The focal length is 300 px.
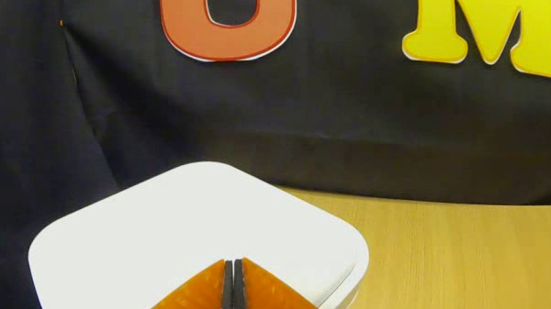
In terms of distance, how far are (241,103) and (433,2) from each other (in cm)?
38.0

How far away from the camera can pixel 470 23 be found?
339 mm

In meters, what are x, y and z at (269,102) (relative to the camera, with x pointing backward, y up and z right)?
(-0.484, 0.099, -0.009)

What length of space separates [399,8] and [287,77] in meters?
0.224

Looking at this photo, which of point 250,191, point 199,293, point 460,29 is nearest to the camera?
point 199,293

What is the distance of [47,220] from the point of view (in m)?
0.592

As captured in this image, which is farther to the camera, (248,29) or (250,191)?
(248,29)

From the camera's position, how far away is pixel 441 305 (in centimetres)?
33.1

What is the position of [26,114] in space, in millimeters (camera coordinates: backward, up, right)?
(-508, 103, -591)

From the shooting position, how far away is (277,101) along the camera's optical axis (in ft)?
1.574

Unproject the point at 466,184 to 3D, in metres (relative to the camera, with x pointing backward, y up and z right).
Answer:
(-0.477, -0.070, 0.371)

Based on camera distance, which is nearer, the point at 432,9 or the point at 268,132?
the point at 432,9

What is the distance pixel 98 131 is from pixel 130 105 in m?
0.139

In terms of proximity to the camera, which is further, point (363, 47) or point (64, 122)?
point (64, 122)

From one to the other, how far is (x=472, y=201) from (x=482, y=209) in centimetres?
5.4

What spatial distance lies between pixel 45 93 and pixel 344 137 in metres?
0.685

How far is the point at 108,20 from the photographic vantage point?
492mm

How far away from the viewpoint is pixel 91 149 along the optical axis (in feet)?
2.118

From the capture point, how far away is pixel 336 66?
0.431m

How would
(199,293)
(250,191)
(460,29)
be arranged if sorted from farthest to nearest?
(460,29) → (250,191) → (199,293)

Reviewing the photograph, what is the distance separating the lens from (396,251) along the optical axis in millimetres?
440

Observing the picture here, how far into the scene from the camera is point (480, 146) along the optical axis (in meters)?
0.419

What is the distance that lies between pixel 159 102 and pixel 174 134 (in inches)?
3.24
